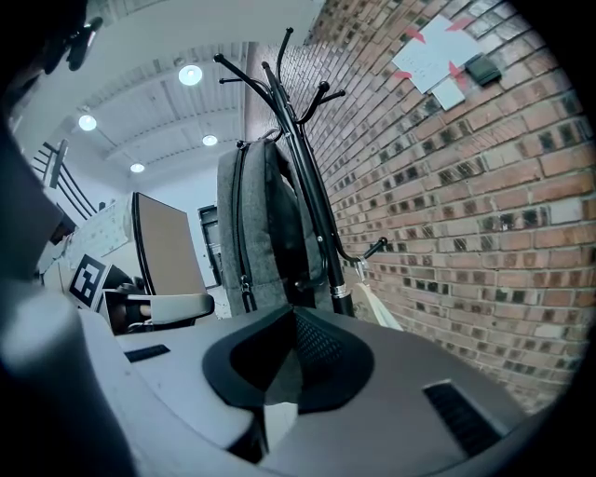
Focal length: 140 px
* **depth reading for the spot at pixel (x=229, y=322) (centimetres):** 7.4
* **the spot at pixel (x=313, y=249) depth (from camera) (centimetres):** 24.2
* **farther object (the spot at pixel (x=184, y=314) | the spot at pixel (x=308, y=229)):** spot at pixel (x=308, y=229)
* **the spot at pixel (x=262, y=269) depth (from camera) (centimetres):** 13.1
* **the spot at pixel (x=411, y=295) range from camera (centimetres):** 53.3
* **camera-to-spot at pixel (x=237, y=216) distance (centimetres):** 14.0
* **3D distance between the spot at pixel (x=308, y=229) and the spot at pixel (x=411, y=295) (centimetres):** 66.4
